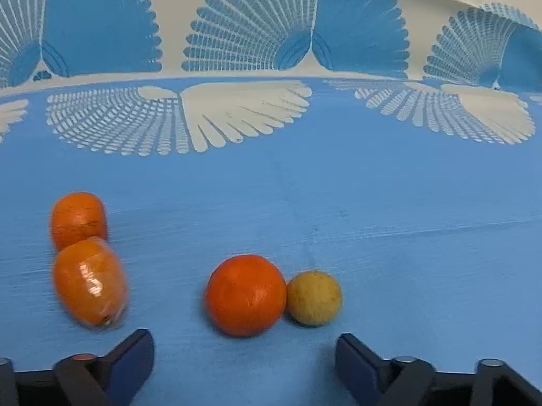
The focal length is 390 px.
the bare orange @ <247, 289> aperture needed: 36 millimeters
